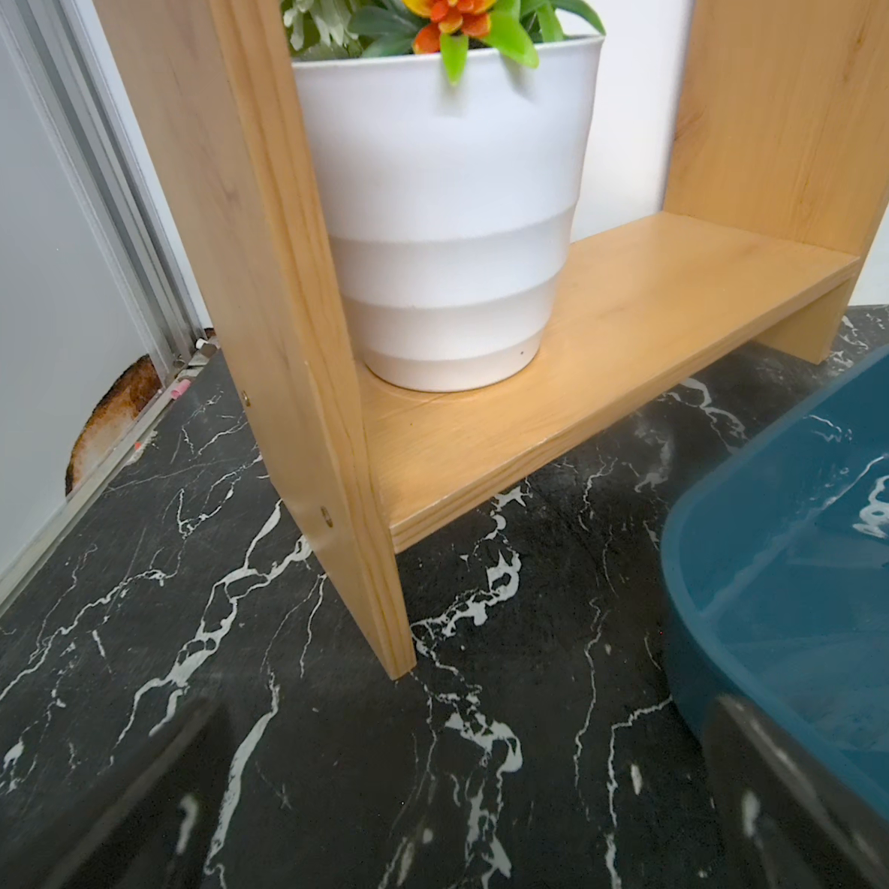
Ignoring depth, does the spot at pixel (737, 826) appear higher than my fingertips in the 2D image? no
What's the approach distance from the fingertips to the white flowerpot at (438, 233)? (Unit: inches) 4.7 in
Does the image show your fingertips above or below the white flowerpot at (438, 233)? below
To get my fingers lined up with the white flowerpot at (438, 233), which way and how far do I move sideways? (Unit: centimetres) left by 1.1 cm
